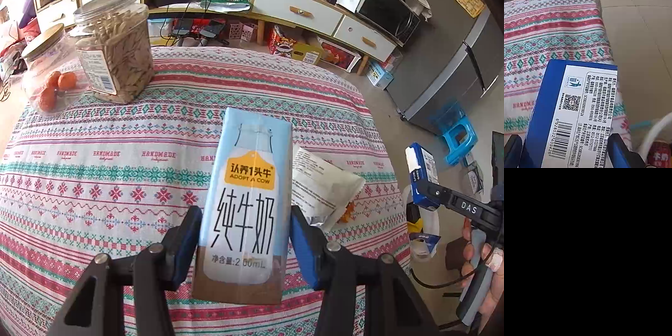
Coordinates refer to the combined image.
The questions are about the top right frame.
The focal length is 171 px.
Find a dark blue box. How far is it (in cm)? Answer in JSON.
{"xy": [570, 120], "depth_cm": 11.4}
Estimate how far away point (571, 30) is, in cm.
27.0
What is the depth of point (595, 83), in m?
0.121
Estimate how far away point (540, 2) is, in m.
0.303
